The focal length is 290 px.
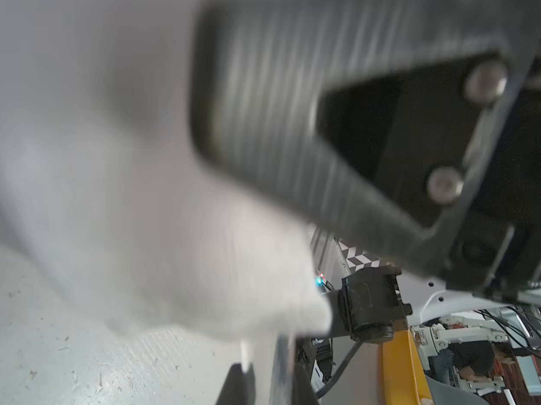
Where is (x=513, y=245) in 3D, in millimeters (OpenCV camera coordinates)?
(67, 11, 85)

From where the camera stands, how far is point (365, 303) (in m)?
0.382

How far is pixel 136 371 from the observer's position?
0.658 ft

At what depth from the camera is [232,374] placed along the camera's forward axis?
0.255 feet

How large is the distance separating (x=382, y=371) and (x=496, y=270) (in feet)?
2.346

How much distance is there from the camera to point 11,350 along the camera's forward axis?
5.63 inches

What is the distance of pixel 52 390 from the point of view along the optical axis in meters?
0.154

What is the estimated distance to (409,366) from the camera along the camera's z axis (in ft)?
2.064

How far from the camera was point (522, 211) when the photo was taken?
8.1 centimetres

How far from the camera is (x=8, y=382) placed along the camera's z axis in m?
0.139

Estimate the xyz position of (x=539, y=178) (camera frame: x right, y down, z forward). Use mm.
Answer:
(68, -6, 79)

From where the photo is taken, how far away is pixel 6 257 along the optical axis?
152 millimetres

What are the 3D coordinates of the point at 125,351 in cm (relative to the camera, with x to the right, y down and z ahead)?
(-10.3, 9.9, 19.7)
